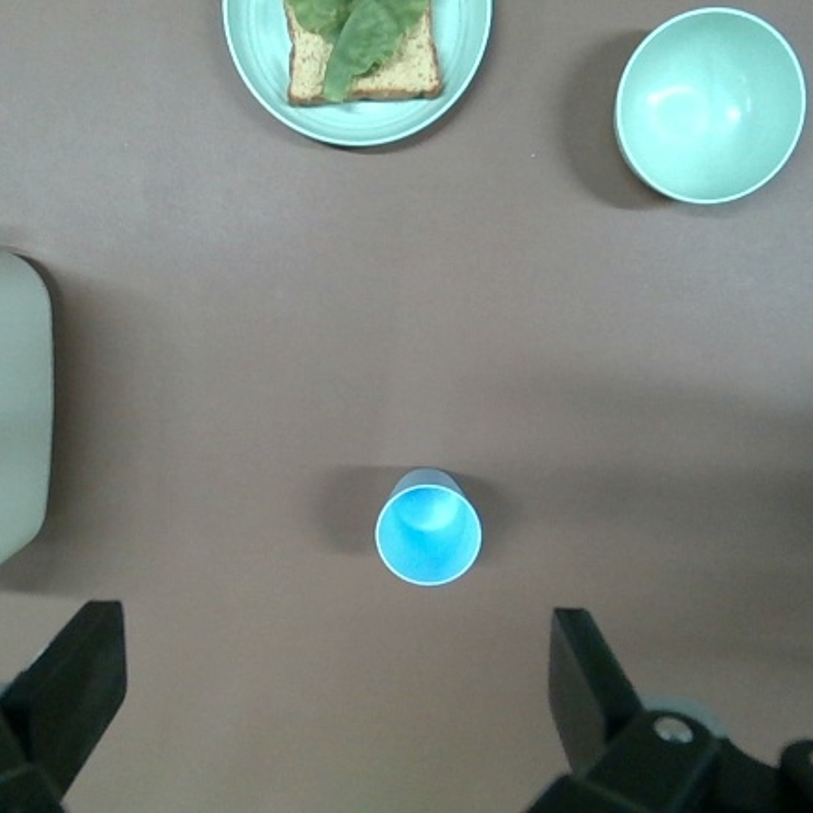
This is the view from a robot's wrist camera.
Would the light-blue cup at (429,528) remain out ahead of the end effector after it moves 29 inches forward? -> Nope.
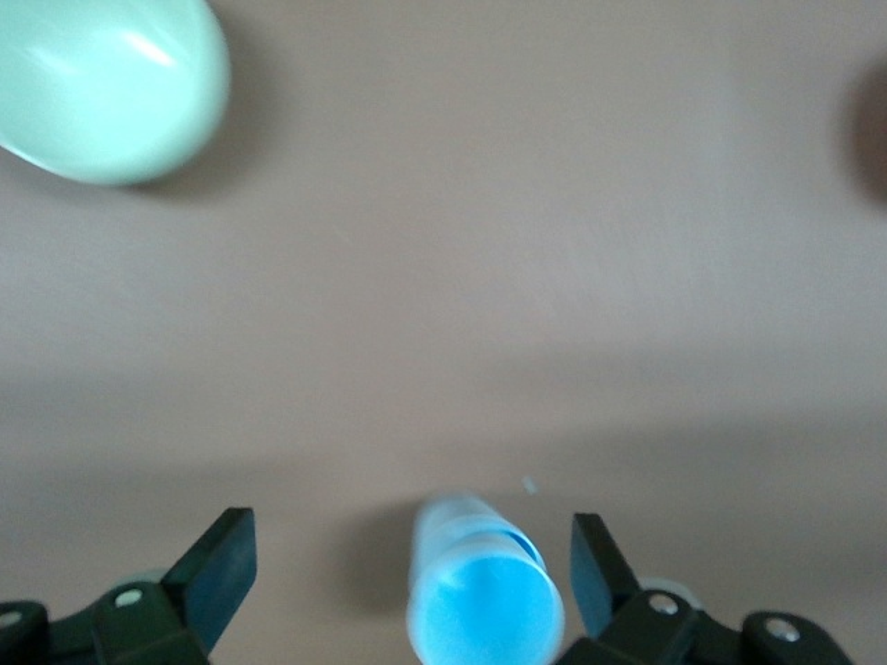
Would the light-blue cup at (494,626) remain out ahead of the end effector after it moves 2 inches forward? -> Yep.
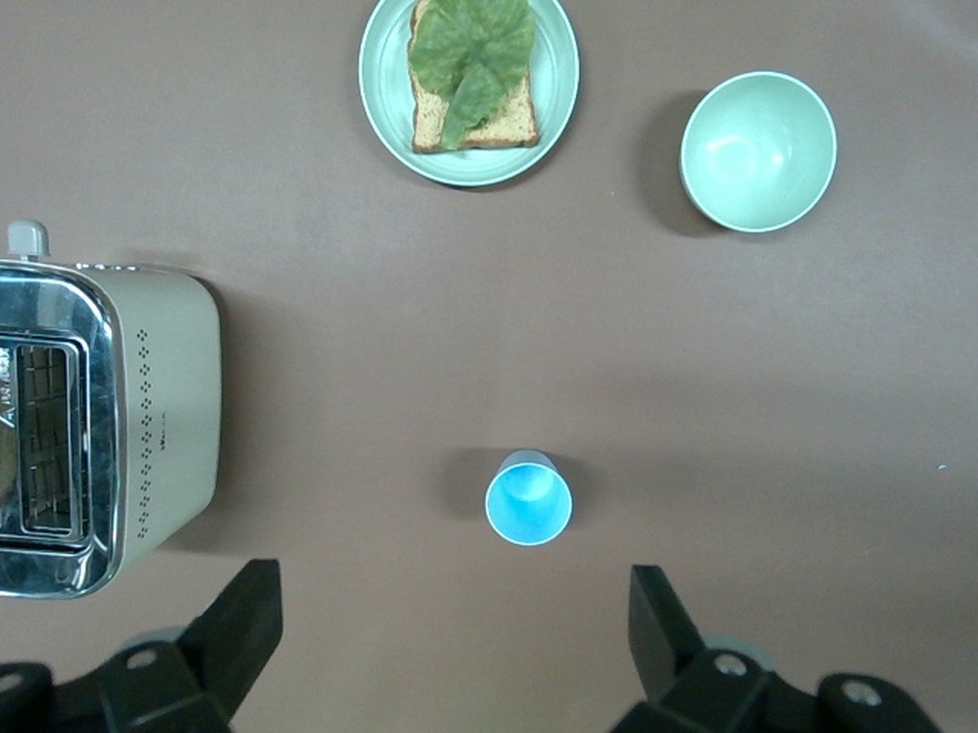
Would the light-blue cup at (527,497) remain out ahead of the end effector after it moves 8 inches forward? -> Yep.
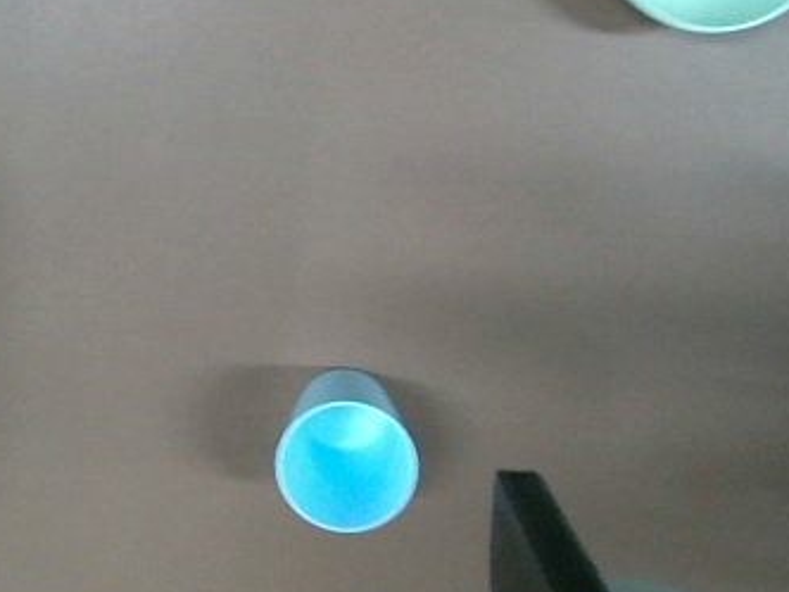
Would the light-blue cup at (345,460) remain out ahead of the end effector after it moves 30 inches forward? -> Nope.
